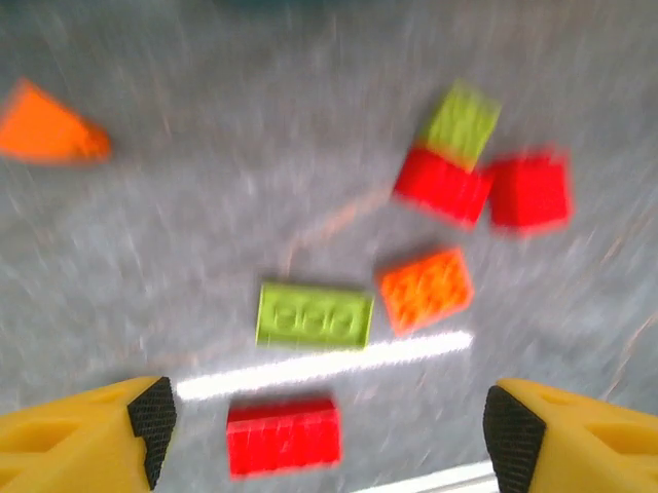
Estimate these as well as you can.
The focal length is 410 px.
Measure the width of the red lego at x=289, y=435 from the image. 3.5cm
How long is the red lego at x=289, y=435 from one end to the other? 6.2cm
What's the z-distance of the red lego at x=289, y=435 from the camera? 22.6cm
